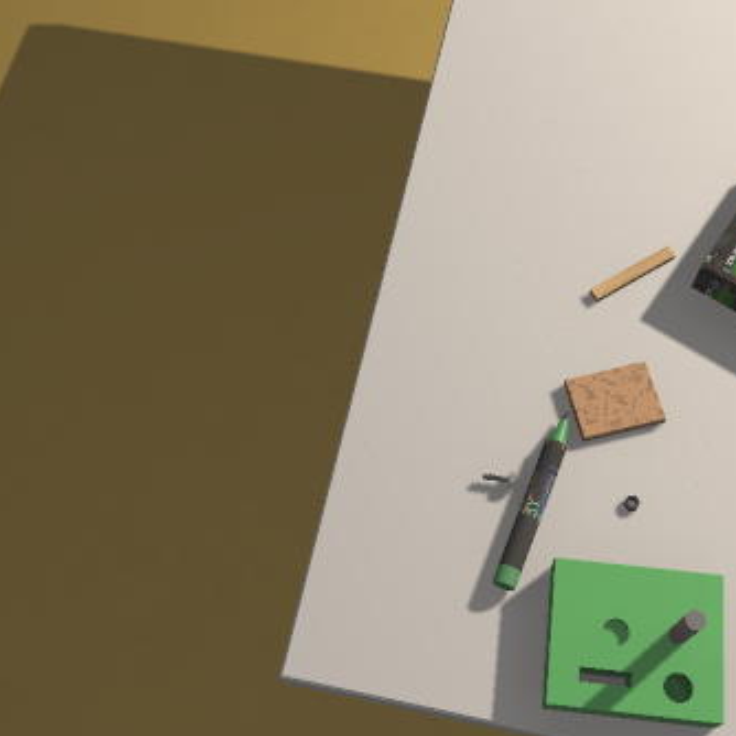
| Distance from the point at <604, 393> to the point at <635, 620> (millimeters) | 167 |
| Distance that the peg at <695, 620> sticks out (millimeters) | 50 |
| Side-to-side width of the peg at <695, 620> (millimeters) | 12 |
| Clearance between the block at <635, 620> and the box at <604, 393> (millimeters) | 93 |
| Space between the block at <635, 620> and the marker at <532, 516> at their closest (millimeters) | 17 |
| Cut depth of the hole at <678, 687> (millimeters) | 23 |
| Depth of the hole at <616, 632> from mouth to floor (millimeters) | 5 |
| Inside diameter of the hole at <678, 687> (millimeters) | 19 |
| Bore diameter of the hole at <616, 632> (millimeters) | 17 |
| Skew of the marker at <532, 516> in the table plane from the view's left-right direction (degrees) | 67 |
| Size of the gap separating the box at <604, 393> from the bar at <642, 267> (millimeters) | 59 |
